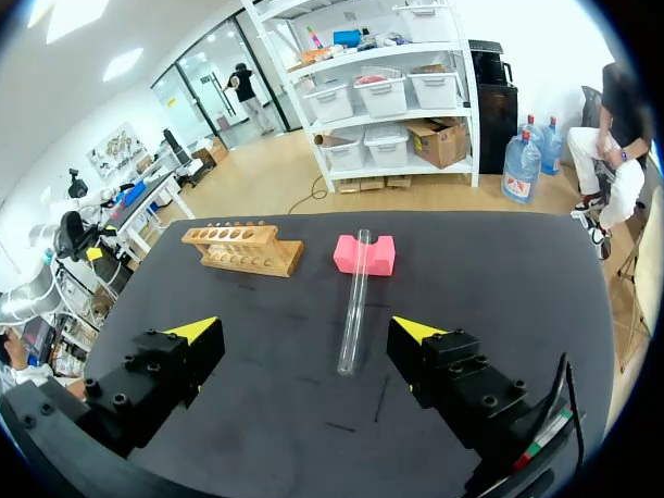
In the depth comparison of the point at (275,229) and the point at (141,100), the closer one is the point at (275,229).
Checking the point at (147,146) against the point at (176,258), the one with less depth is the point at (176,258).
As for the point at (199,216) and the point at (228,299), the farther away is the point at (199,216).
